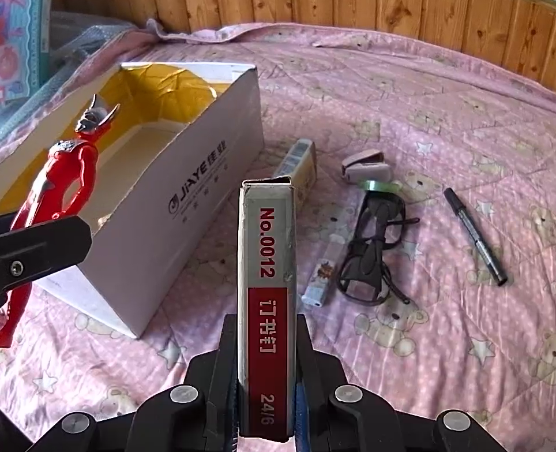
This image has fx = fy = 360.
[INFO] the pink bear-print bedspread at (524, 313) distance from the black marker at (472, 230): 108 mm
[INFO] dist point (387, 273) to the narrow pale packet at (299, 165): 142 mm
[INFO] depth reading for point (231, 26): 736 mm
